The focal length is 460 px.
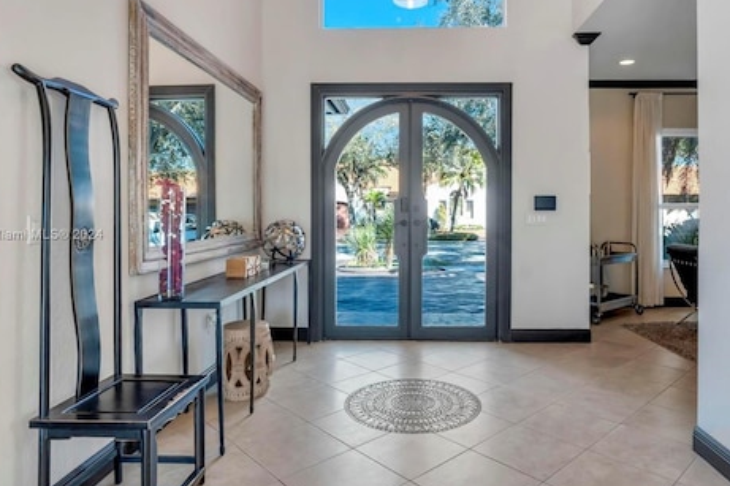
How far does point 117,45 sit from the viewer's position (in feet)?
7.76

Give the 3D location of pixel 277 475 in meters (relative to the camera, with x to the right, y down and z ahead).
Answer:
(-0.40, 1.10, 2.23)

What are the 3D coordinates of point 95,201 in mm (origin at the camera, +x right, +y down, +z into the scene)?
(-1229, -193, 2234)

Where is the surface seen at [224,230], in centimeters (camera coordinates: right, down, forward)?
(-106, -10, 361)

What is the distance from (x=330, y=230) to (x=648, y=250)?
13.3 ft

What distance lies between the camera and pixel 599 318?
4.87 m

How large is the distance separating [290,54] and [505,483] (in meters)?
3.96

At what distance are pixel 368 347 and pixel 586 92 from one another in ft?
10.4

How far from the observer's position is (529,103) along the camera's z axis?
4188 mm

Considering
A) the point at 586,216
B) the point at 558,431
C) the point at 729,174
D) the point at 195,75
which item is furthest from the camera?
the point at 586,216

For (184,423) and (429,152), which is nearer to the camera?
(184,423)

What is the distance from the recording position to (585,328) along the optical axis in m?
4.20

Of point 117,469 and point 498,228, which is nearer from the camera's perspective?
point 117,469

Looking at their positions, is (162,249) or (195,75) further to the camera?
(195,75)

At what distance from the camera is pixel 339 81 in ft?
14.4

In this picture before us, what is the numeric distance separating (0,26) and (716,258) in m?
3.14

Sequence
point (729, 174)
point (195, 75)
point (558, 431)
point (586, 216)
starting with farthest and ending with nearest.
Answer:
point (586, 216)
point (195, 75)
point (558, 431)
point (729, 174)

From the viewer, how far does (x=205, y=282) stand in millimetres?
3095

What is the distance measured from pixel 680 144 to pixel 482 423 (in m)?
5.10

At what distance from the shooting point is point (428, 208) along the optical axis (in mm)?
4412

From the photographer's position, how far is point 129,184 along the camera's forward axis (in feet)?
8.02

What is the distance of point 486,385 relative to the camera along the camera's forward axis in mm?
3267

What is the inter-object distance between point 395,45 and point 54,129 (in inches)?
124
